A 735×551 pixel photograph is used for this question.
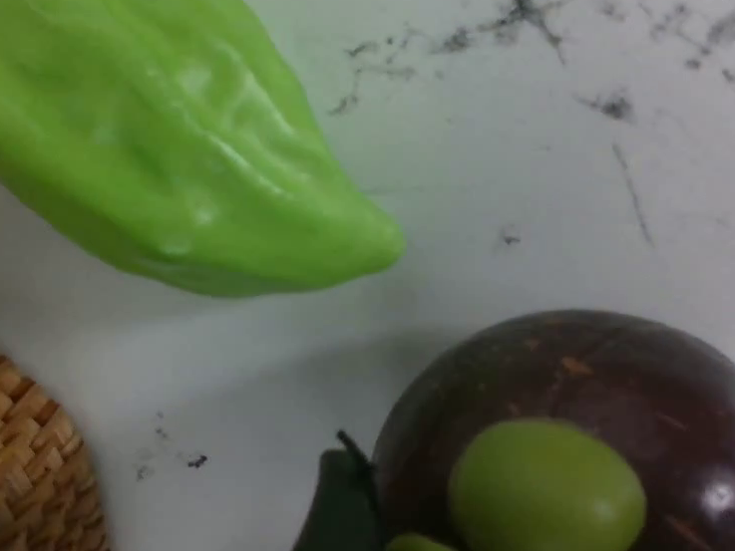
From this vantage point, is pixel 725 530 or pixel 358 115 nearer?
pixel 725 530

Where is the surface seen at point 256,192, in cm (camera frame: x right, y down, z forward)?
(-1.6, -1.2, 13.3)

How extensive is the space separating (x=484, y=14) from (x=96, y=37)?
6.7 centimetres

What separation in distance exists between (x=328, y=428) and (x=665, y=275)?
0.220 ft

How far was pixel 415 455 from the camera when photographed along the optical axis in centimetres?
10.7

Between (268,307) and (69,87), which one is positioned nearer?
(69,87)

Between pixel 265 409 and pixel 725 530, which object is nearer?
pixel 725 530

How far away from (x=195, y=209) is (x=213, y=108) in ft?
0.052

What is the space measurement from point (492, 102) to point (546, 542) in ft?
0.293

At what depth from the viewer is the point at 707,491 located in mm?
98

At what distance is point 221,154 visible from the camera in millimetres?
131

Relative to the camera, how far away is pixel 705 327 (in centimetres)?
16.2

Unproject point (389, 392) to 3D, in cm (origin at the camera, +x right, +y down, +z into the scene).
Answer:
(0.4, 2.2, 17.1)

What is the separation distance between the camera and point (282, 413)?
175 mm

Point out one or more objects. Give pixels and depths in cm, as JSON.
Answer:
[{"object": "mangosteen", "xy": [594, 399], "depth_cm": 10.2}, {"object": "gourd", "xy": [107, 101], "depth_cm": 12.7}]

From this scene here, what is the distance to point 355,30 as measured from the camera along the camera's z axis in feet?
0.531

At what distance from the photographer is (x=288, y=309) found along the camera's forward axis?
173 mm

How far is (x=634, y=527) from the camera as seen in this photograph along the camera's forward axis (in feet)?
0.310
